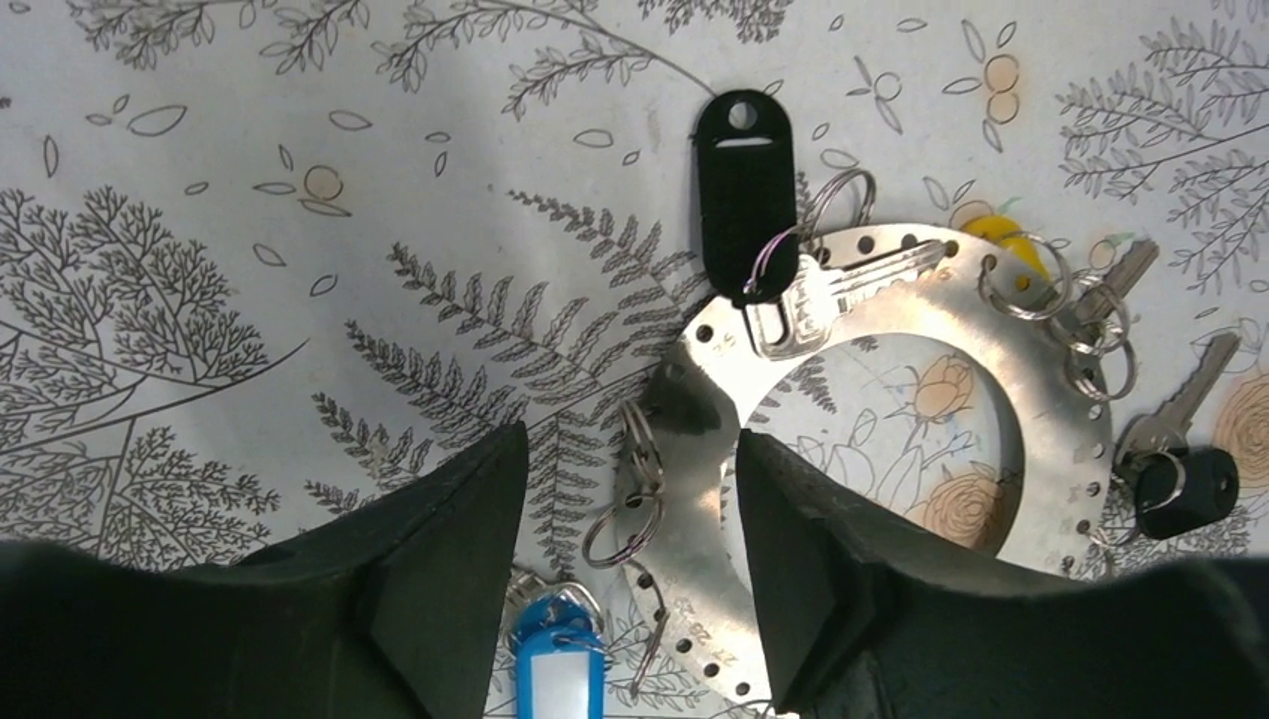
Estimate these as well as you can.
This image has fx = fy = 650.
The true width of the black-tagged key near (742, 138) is 2.2cm.
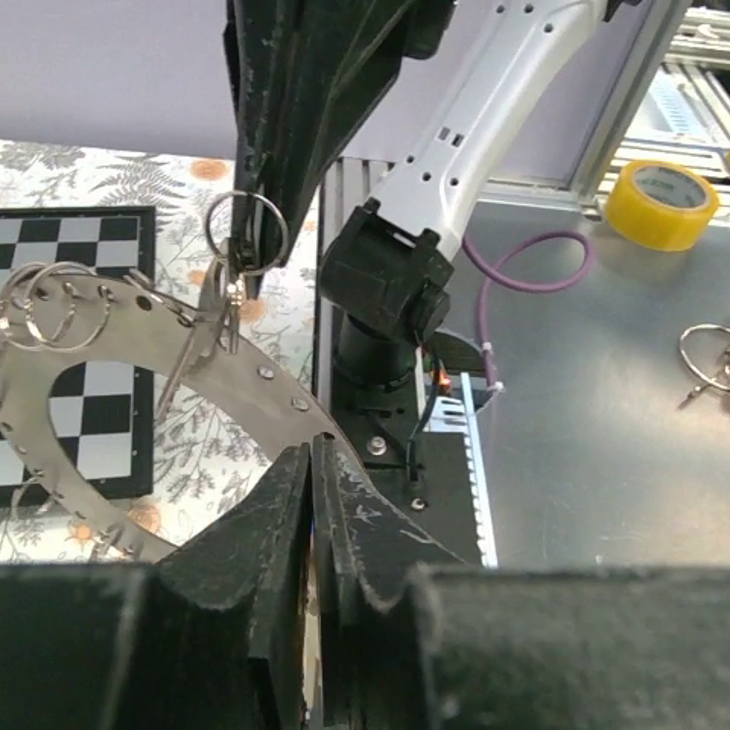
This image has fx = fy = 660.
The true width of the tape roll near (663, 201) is 10.2cm.
